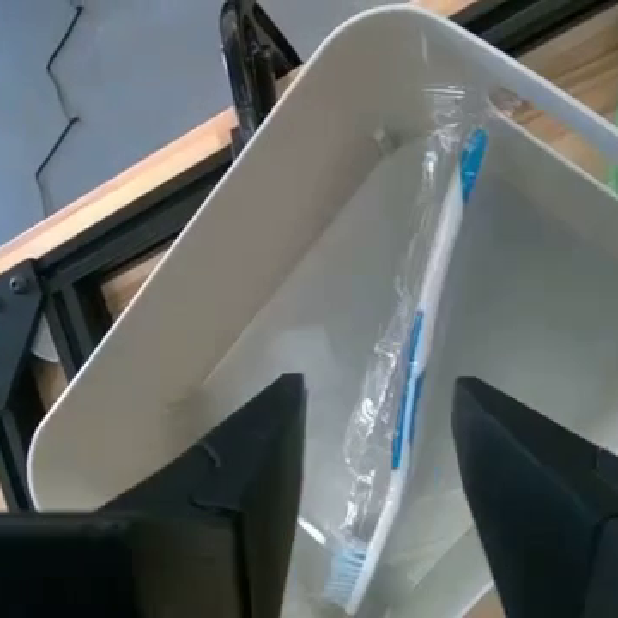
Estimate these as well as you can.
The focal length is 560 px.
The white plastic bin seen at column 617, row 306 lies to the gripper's right.
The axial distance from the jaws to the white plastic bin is 92 millimetres.
